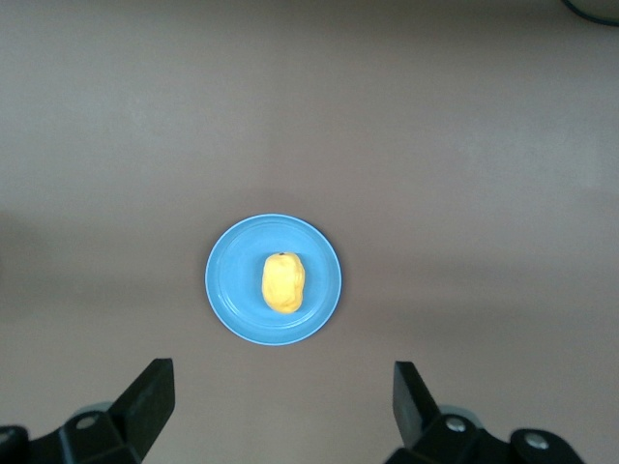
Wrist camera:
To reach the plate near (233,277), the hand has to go left.
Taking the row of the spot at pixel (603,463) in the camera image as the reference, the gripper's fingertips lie above it.
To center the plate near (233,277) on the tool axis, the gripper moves 10.3 cm to the left and 5.3 cm down.
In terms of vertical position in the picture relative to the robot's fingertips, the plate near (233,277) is further up.
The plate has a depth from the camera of 56.2 cm.
